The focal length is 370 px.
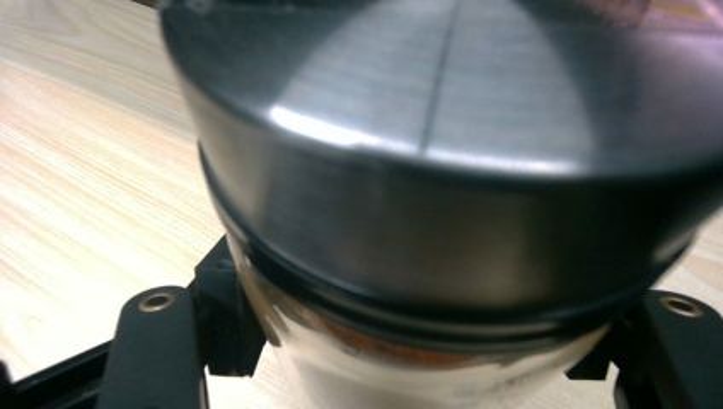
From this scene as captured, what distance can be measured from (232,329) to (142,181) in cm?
31.2

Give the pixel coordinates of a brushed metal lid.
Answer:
[444, 128]

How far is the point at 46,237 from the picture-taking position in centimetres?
29.7

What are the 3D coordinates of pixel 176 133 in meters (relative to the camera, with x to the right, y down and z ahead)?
(-0.178, -0.068, 0.357)

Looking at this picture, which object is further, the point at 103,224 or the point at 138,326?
the point at 103,224

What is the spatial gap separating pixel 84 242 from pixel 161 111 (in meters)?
0.14

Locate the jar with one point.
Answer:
(410,339)

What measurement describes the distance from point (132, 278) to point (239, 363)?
26.3 centimetres

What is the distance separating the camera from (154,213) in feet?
1.04

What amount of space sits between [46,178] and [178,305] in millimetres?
360

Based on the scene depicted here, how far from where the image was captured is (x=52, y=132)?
35.2 cm

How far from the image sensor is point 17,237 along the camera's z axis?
297mm

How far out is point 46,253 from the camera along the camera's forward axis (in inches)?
11.45

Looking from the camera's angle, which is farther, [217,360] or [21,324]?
[21,324]

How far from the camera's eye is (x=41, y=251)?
292 millimetres

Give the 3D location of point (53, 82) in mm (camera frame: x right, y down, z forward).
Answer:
(-321, -127, 385)

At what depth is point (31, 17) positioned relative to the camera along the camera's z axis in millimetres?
437

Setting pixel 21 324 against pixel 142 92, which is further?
pixel 142 92

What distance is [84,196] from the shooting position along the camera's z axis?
1.043 ft
